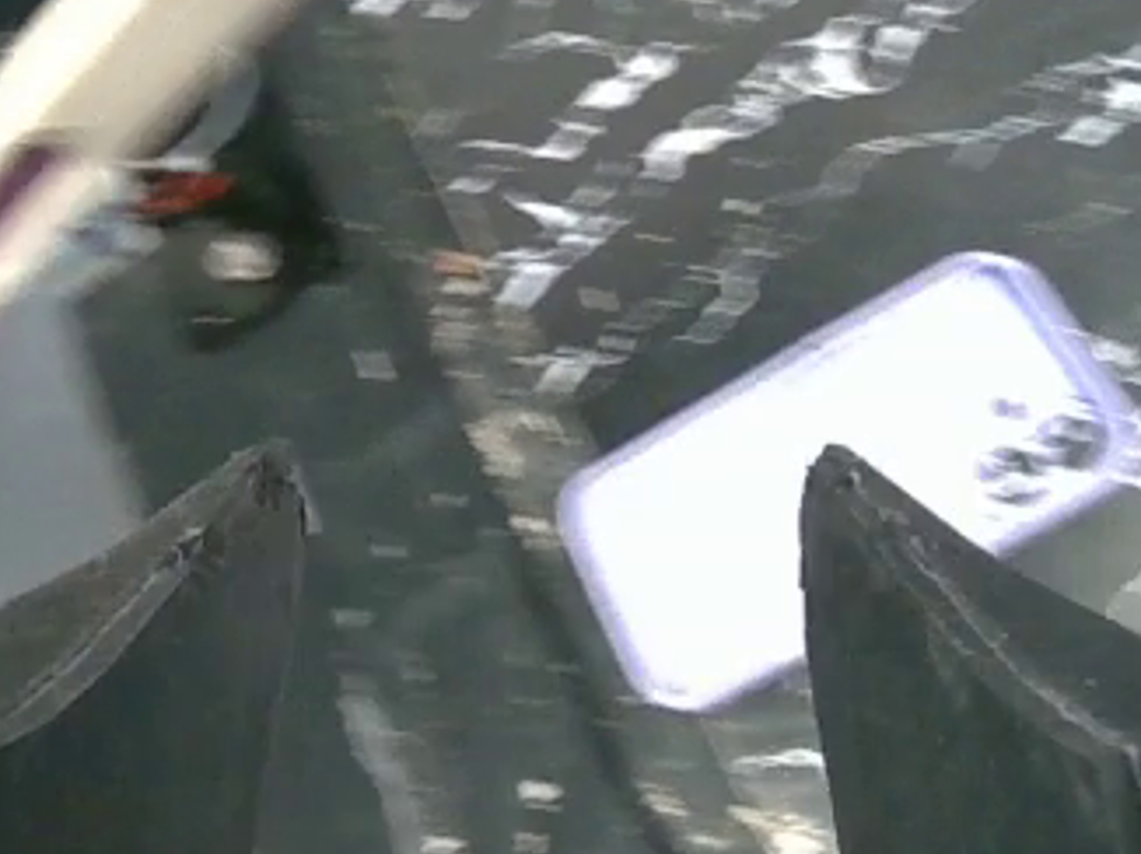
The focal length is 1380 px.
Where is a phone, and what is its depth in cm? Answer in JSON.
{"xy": [967, 386], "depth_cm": 39.0}
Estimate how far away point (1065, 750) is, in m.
0.072
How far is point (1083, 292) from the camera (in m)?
0.389
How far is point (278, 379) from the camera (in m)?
0.477
